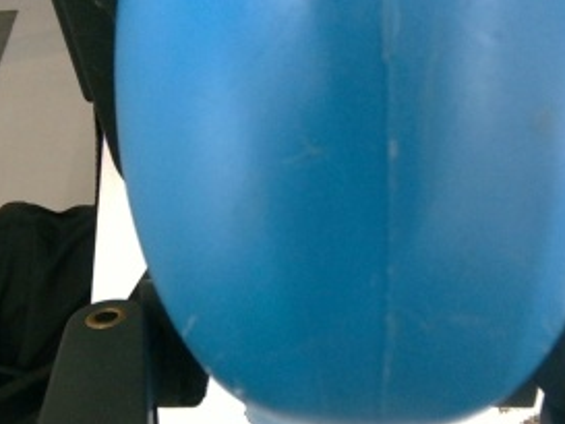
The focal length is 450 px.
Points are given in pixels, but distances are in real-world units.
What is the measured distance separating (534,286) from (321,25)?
1.52 inches

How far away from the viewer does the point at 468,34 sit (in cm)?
4.3

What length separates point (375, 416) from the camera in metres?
0.061

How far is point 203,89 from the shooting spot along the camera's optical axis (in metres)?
0.047

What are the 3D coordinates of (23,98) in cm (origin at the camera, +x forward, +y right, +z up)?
(137.1, -79.0, 34.8)

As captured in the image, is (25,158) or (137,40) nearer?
(137,40)

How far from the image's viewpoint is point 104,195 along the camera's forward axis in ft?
1.045

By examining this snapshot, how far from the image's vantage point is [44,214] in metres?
0.437

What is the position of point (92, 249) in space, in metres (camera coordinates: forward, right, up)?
(0.418, -0.177, -0.035)

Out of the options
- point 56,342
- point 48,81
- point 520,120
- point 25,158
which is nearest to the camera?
point 520,120

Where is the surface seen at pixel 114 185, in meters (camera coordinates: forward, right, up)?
(0.324, -0.120, 0.019)

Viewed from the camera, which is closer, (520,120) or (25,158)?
(520,120)

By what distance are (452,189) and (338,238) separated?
0.013 meters

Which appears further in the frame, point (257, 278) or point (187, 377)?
point (187, 377)

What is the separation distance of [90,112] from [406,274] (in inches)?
56.34

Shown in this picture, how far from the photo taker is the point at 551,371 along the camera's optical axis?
7.0 centimetres

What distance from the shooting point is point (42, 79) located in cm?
141.1

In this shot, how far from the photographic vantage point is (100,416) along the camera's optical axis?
5.5 cm

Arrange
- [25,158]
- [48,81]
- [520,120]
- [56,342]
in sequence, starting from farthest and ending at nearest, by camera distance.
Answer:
1. [48,81]
2. [25,158]
3. [56,342]
4. [520,120]

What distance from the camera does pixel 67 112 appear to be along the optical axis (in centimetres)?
132.8

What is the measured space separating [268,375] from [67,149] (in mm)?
1346

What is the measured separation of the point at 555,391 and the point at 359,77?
0.059 metres
